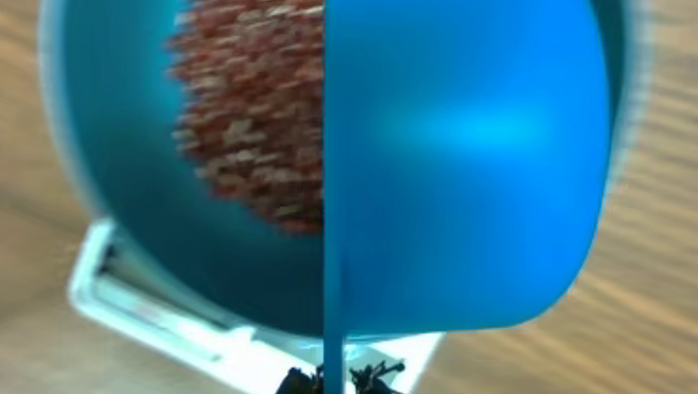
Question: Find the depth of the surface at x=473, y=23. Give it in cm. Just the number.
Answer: 9.4

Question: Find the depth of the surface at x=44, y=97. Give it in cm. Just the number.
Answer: 27.6

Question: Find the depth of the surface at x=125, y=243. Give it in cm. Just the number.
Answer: 17.9

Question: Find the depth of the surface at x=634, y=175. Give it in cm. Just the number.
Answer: 27.3

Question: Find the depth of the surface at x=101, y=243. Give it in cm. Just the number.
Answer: 26.6

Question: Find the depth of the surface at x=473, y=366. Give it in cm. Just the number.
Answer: 28.6

